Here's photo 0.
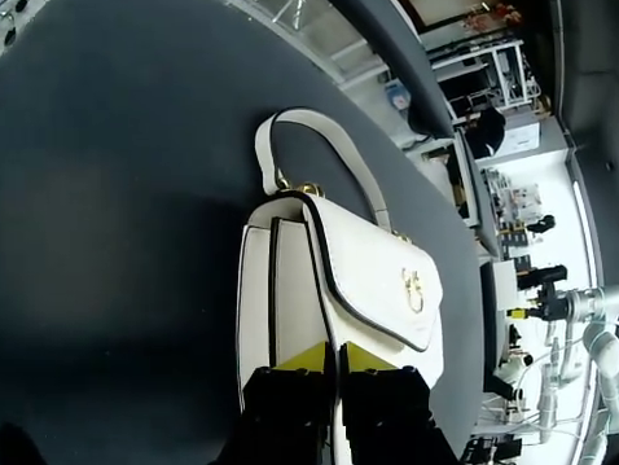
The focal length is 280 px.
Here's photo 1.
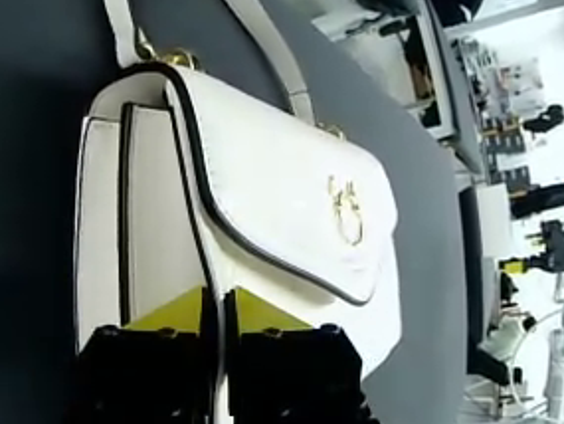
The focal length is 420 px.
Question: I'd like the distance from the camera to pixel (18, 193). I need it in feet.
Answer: 0.4 feet.

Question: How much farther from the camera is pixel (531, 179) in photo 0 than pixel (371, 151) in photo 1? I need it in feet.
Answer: 10.4 feet.

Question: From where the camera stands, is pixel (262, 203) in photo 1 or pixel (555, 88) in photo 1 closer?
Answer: Pixel (262, 203) in photo 1.

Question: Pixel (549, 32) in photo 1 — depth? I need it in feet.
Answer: 13.2 feet.

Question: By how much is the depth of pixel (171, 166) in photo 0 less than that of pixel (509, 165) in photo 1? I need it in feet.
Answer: 13.7 feet.

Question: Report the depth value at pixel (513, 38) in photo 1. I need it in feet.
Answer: 14.0 feet.

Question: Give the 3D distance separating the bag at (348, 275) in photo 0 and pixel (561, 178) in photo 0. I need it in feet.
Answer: 17.9 feet.

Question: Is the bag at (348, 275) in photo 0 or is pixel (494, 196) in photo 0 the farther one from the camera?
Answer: Pixel (494, 196) in photo 0.

